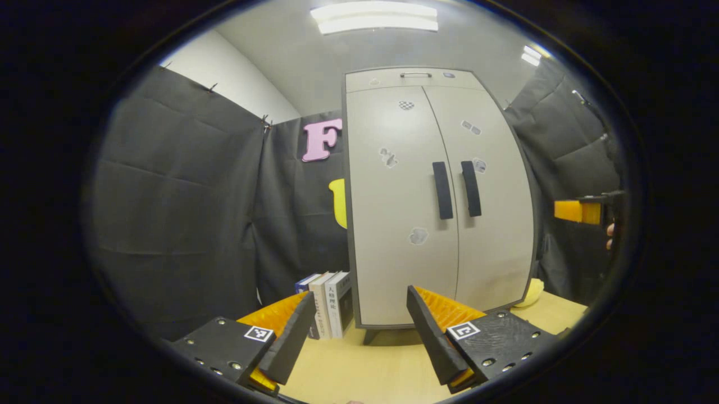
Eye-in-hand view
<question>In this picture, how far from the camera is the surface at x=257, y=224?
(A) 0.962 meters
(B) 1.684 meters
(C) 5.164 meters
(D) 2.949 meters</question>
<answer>A</answer>
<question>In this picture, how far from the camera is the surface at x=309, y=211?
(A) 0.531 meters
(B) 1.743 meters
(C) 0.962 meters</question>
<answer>C</answer>
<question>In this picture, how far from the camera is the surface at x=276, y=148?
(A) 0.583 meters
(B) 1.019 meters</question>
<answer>B</answer>
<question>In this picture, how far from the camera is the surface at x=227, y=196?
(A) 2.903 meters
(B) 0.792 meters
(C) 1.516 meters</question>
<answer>B</answer>
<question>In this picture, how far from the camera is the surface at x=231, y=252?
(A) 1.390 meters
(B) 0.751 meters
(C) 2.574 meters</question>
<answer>B</answer>
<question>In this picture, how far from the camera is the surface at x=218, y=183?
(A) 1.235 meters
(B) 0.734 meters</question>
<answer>B</answer>
